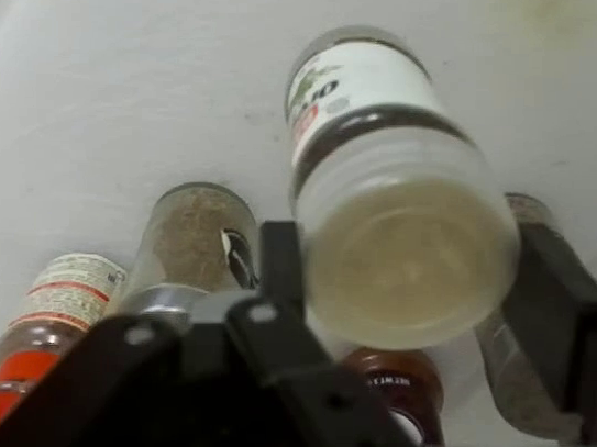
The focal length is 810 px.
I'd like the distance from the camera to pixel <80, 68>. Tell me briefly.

I'd say 11.8in.

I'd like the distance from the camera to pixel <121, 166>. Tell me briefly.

I'd say 12.5in.

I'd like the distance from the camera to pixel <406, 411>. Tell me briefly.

I'd say 13.0in.

